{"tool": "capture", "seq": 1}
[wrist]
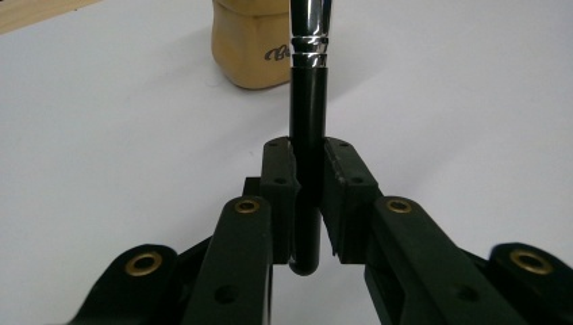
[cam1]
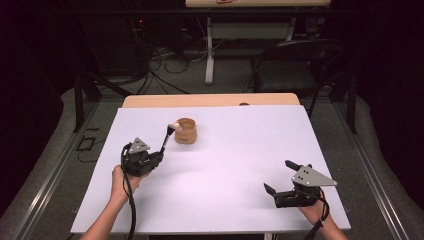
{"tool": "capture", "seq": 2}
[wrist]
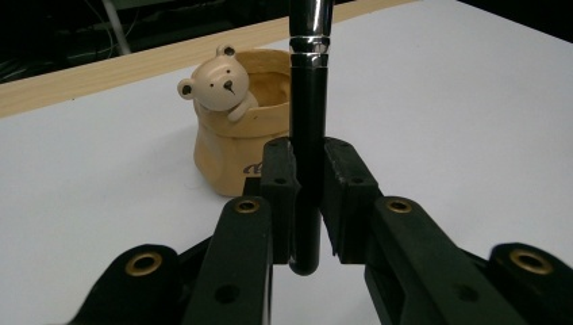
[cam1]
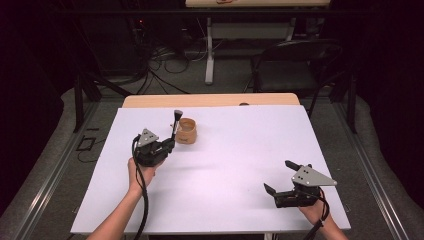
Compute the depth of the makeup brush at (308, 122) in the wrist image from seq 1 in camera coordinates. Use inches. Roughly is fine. That's 3 in.
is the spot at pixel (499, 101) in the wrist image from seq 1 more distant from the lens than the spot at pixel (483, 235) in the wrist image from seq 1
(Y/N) Y
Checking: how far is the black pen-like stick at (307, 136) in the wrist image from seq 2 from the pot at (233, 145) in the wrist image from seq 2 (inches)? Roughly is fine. My estimate is 4 in.
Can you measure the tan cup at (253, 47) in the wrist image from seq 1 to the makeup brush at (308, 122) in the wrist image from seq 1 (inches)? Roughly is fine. It's about 5 in.
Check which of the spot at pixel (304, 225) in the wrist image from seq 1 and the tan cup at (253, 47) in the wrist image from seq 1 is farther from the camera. The tan cup at (253, 47) in the wrist image from seq 1 is farther.
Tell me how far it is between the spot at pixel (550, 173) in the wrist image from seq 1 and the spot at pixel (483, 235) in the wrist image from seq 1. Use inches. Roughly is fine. Just about 3 in.
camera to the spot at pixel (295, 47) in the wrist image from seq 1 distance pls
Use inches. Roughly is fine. Around 3 in.
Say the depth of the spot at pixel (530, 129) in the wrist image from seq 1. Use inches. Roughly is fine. Depth: 8 in.
